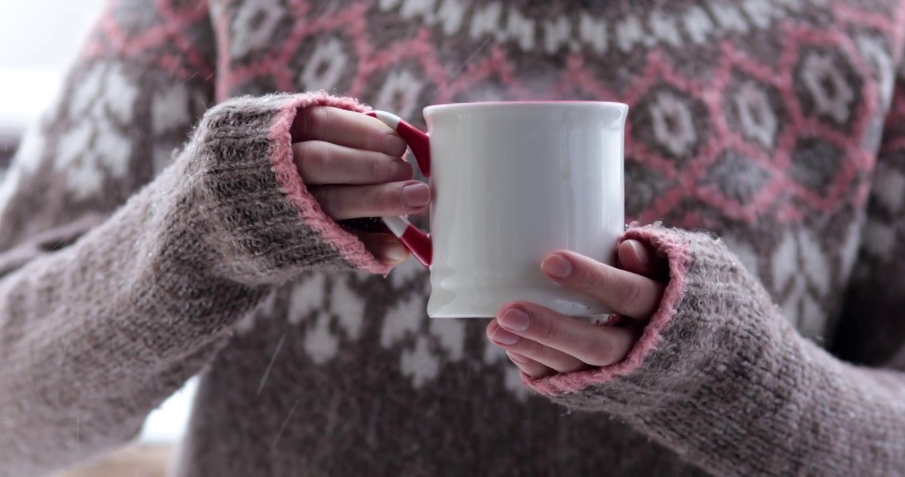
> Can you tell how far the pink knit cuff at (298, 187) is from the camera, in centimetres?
52.7 centimeters.
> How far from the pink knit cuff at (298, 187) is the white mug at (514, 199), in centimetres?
9.1 centimeters.
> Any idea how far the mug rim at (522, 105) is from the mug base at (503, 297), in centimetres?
8.2 centimeters.
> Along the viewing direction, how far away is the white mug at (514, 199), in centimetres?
52.6 centimeters.
